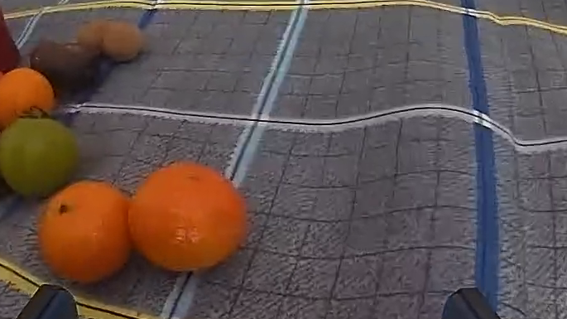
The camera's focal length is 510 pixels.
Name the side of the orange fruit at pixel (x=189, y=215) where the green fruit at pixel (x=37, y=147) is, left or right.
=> Left.
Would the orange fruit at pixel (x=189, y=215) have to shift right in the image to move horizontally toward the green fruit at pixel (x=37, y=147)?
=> No.
